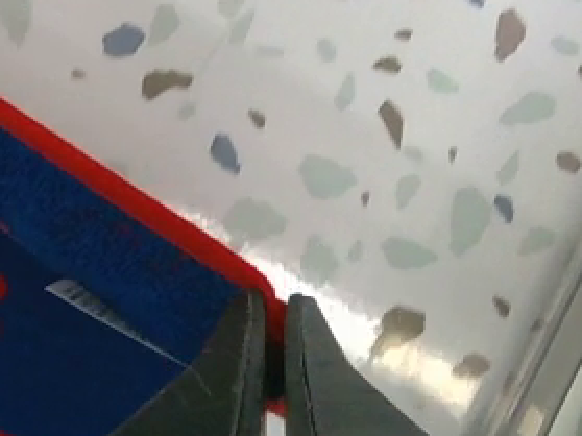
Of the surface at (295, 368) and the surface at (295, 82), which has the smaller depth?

The surface at (295, 368).

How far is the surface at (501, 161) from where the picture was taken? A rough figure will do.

32 centimetres.

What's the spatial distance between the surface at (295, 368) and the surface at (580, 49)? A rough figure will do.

26 centimetres.

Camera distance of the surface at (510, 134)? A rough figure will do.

32 centimetres.

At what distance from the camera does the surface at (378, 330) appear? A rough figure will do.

31 centimetres.

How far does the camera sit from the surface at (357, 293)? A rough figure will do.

31 centimetres.

